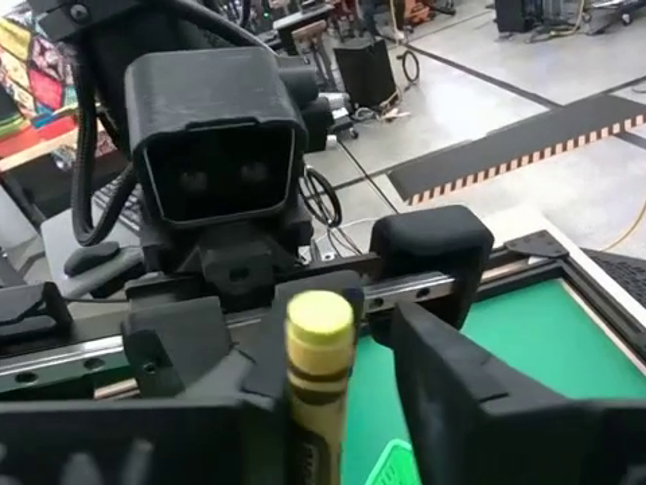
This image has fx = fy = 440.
the spot at <451, 255> depth: 18.2 centimetres
camera proximity the spot at <469, 379> vs the spot at <645, 197>: the spot at <469, 379>
far object the spot at <440, 155> vs the spot at <475, 82>: the spot at <475, 82>
depth of the spot at <256, 59>: 15.5 centimetres
